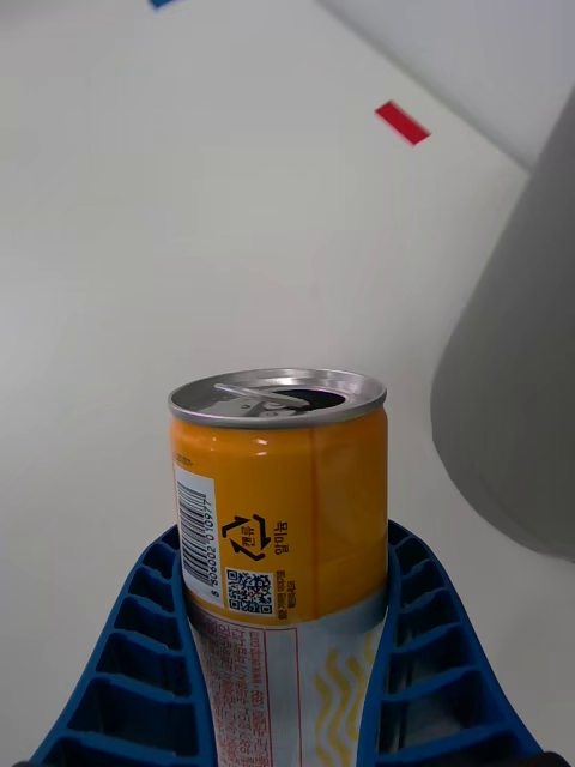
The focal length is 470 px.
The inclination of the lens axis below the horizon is 69 deg.
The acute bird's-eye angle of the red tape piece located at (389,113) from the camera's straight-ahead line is 37 deg.
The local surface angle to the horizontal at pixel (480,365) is 0 deg.
